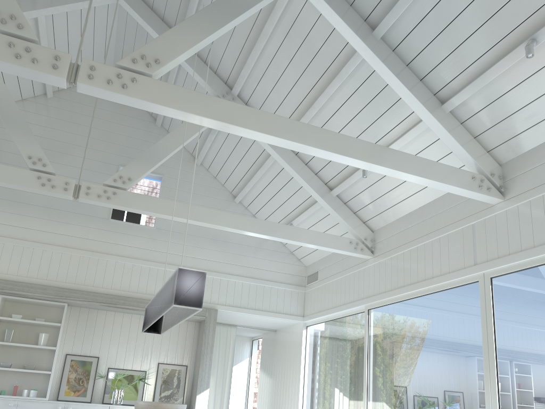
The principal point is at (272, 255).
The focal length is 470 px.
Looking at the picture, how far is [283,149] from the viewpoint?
661cm

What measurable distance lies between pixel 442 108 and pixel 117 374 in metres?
5.69

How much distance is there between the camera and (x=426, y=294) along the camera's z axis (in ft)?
18.2

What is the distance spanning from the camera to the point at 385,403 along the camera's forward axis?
592 centimetres

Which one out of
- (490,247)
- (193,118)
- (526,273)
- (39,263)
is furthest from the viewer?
(39,263)

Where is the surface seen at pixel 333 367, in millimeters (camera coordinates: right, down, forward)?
(970, 1761, 7400)

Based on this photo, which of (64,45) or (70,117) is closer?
(64,45)

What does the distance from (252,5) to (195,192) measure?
4644mm

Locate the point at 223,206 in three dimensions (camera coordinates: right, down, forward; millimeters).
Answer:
(-899, -897, 8570)

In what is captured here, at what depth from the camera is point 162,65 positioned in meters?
3.62

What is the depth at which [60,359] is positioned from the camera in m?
7.31

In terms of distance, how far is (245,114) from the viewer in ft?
12.4

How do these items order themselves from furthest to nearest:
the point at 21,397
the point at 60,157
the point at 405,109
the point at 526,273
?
the point at 60,157 > the point at 21,397 > the point at 405,109 > the point at 526,273

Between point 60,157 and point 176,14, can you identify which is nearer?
point 176,14

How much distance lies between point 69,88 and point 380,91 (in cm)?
561

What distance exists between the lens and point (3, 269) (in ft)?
23.0

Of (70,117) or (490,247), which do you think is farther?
(70,117)

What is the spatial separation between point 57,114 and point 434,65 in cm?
620

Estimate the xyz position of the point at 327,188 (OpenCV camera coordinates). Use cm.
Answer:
(79, -96, 672)

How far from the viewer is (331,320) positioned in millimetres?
7734

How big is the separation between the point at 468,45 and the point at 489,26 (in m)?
0.23

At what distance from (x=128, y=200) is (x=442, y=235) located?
371cm

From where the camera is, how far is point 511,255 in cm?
444
